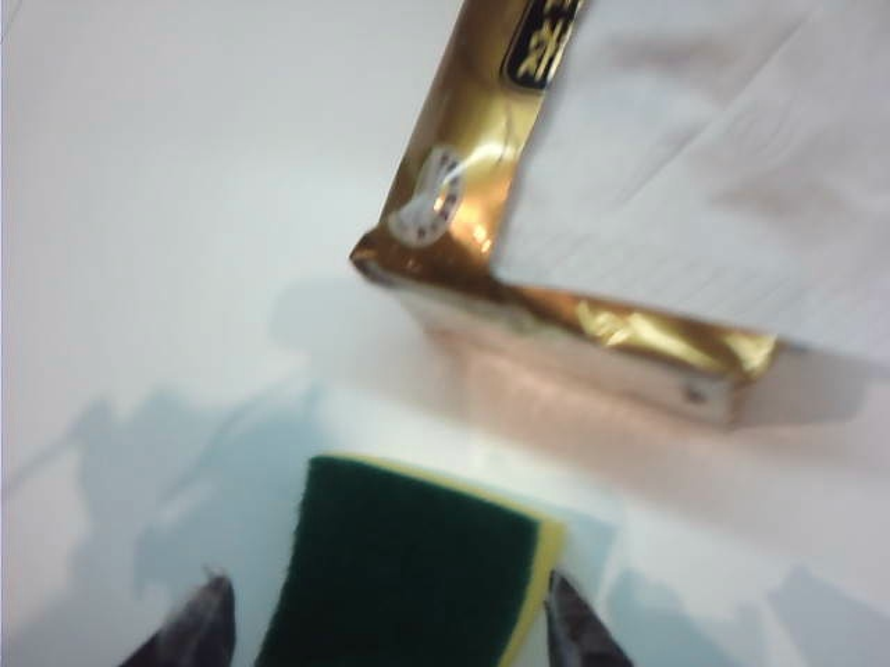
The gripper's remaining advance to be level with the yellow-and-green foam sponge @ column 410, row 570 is 0.042 metres.
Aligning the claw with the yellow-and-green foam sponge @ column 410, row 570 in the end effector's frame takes 0.002 metres left and 0.052 metres down.
